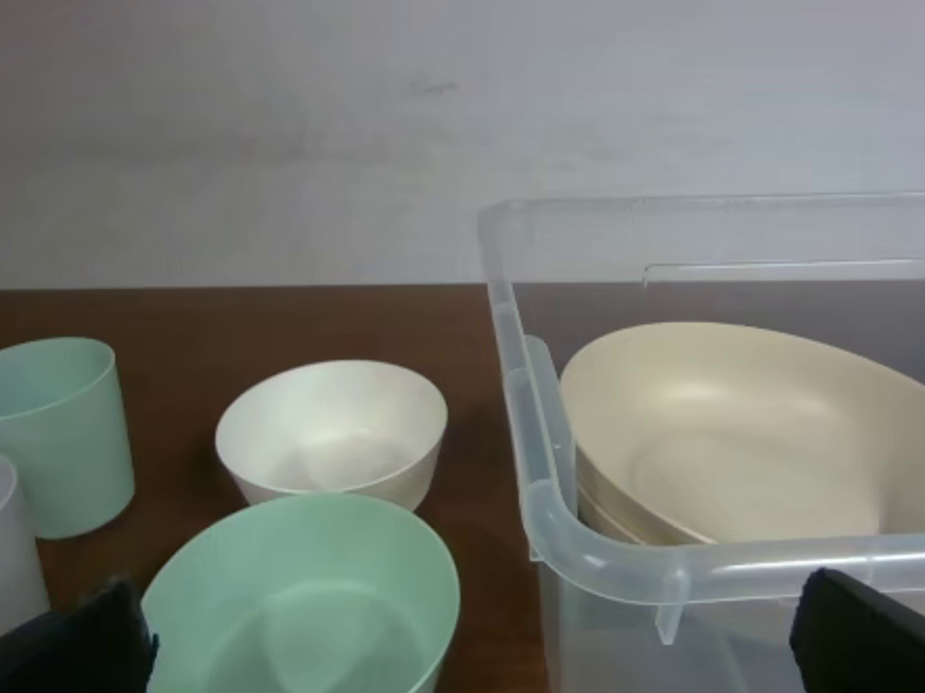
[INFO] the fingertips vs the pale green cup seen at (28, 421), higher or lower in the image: Lower
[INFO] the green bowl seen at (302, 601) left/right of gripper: Left
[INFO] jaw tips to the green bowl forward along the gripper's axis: 158 mm
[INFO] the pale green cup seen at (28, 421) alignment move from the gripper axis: Left: 201 mm and down: 81 mm
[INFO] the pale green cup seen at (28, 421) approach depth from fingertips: 189 mm
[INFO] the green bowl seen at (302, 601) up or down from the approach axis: Down
